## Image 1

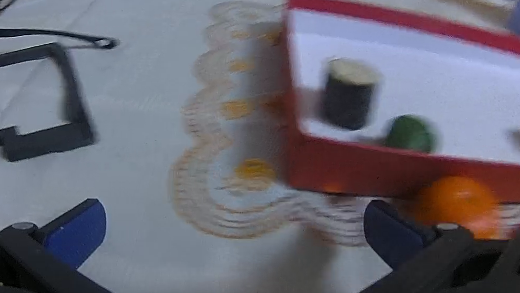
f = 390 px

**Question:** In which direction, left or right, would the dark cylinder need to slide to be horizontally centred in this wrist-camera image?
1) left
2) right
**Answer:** 1

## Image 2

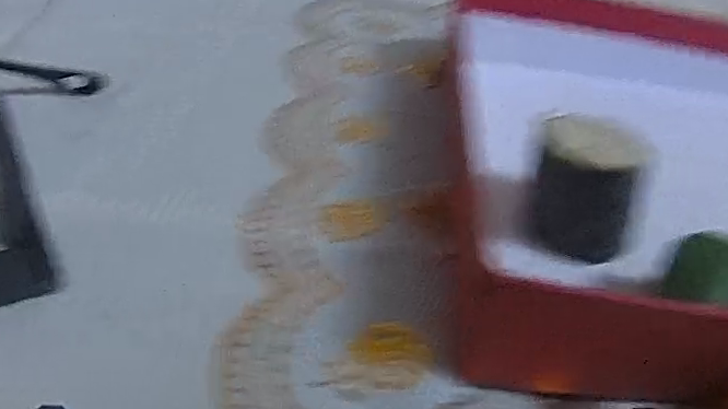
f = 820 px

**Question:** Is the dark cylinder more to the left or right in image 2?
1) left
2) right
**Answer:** 2

